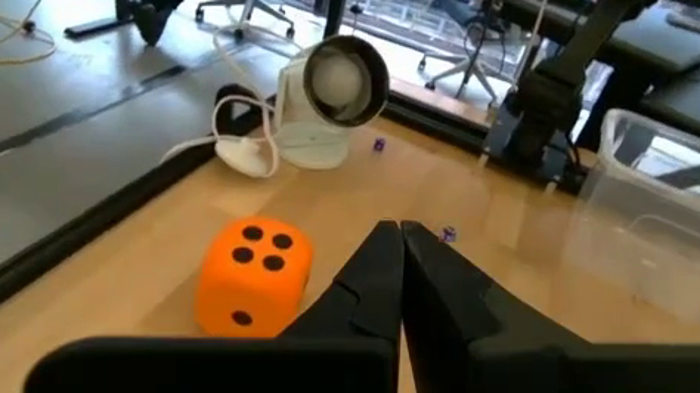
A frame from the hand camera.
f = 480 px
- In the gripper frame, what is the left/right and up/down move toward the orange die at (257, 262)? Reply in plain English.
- The lateral and vertical move bringing the gripper in line with the orange die at (257, 262) is 8.3 centimeters left and 14.9 centimeters down.
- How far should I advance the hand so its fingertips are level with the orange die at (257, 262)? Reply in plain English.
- Counting only the direction the gripper points, the orange die at (257, 262) is ahead of the jaw tips by 22.8 centimeters.
